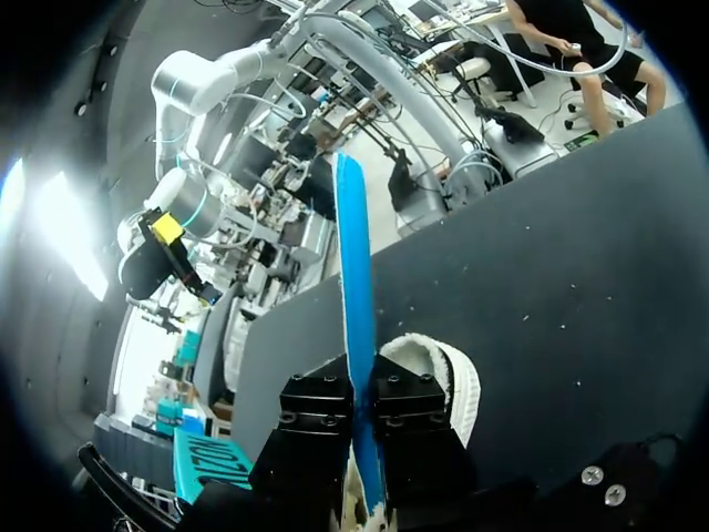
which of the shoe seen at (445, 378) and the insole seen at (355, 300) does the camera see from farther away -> Between the insole seen at (355, 300) and the shoe seen at (445, 378), the one that lies farther from the camera is the shoe.
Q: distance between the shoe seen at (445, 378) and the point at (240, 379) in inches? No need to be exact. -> The 3D distance between the shoe seen at (445, 378) and the point at (240, 379) comes to 23 inches.
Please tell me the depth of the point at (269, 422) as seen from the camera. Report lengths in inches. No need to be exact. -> The point at (269, 422) sits 13 inches from the camera.
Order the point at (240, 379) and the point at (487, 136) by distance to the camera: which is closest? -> In the depth comparison of the point at (240, 379) and the point at (487, 136), the closer one is the point at (240, 379).
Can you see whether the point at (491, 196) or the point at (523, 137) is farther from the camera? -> Between the point at (491, 196) and the point at (523, 137), the one lying at greater depth is the point at (523, 137).
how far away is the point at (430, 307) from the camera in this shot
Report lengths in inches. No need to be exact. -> The estimated depth of the point at (430, 307) from the camera is 8 inches.
